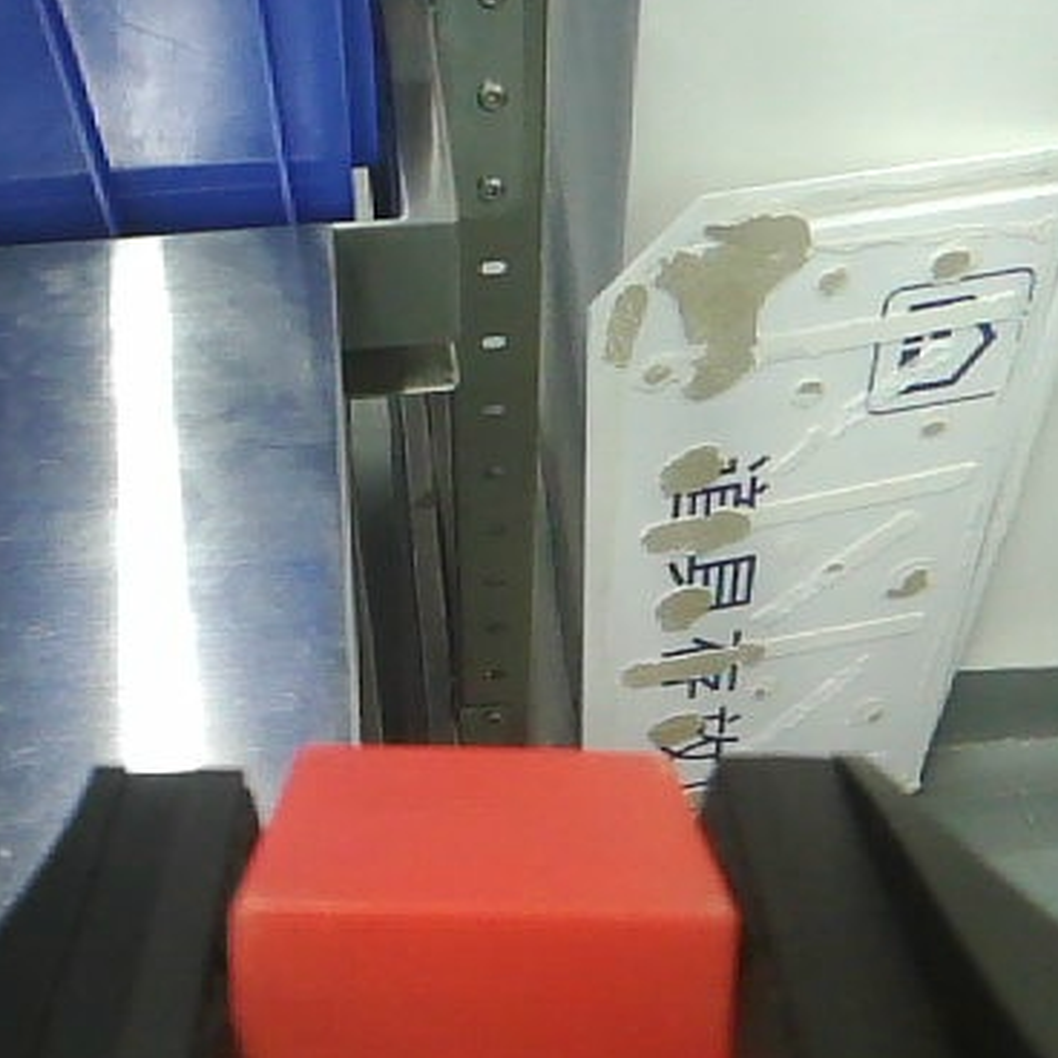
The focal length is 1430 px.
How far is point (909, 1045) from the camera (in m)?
0.083
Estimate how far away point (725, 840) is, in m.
0.102
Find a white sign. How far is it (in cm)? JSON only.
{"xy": [852, 467], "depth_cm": 92.0}
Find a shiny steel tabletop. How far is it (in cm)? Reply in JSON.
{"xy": [136, 435], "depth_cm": 43.7}
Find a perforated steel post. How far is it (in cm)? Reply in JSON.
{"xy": [493, 263], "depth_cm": 70.5}
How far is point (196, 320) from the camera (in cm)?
47.5
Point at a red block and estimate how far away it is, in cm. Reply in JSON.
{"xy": [484, 984], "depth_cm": 9.0}
